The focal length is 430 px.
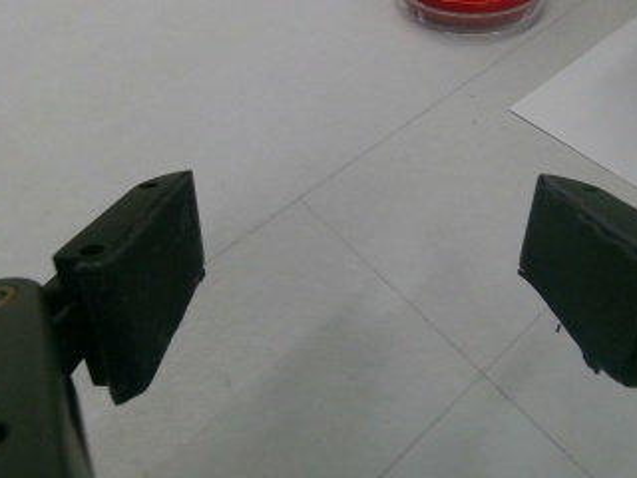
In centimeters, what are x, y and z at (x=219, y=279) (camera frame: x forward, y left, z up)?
(15.8, 3.5, -1.5)

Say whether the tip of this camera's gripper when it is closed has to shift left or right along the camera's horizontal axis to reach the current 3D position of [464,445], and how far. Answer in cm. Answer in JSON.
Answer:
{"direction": "right", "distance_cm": 3.2}

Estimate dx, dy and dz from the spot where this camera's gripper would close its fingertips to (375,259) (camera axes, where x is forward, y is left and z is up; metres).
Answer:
(0.047, -0.012, -0.012)

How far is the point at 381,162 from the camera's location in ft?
0.59

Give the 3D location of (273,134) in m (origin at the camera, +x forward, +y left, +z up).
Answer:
(0.196, 0.020, 0.047)

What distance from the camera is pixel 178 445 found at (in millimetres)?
129

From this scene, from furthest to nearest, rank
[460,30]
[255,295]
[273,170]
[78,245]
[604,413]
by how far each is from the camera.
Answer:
[460,30] → [273,170] → [255,295] → [604,413] → [78,245]

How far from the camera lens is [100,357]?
0.241 feet

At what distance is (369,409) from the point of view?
128 mm

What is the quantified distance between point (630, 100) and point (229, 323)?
0.19 metres

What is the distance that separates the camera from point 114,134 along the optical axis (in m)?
0.21

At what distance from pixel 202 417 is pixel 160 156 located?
0.382 ft

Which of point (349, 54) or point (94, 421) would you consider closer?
point (94, 421)

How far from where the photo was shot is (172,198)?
8.9cm

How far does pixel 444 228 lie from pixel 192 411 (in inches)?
4.17

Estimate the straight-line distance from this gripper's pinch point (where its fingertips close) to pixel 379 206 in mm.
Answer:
62

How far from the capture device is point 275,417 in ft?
0.42

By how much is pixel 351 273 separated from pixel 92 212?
112mm

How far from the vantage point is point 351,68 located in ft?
0.70

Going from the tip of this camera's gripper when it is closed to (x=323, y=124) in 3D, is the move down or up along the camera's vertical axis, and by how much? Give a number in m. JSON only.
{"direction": "up", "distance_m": 0.047}

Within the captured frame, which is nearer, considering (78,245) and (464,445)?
(78,245)

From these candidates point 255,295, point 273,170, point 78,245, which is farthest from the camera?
point 273,170

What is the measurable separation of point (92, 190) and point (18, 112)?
79 millimetres

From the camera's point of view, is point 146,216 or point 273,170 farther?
point 273,170

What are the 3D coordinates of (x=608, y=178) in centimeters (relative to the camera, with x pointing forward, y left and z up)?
(16.2, -11.2, 2.4)

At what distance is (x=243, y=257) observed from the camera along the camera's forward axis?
0.16m

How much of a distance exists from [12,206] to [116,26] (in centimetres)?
13.4
